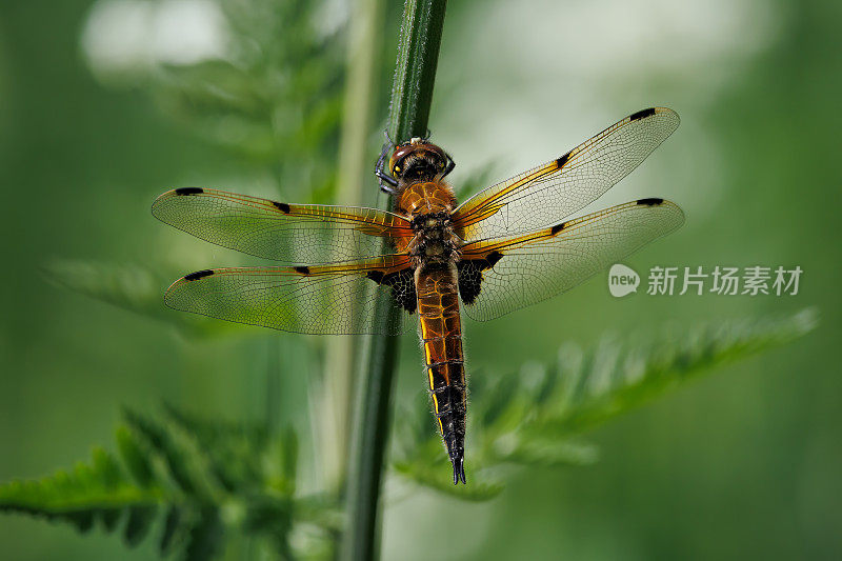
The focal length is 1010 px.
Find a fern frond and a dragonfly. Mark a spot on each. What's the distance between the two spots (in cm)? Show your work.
Fern frond: pixel (576, 400), depth ≈ 13.3 cm
Dragonfly: pixel (425, 251), depth ≈ 13.7 cm
Gap in the image plane ≈ 2.8 cm
Depth gap = 13.7 - 13.3 = 0.4 cm
Distance = √(gap in the image plane² + depth gap²) = √(2.8² + 0.4²) = 2.8 cm
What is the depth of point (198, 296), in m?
0.13
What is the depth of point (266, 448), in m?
0.14
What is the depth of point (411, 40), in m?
0.10
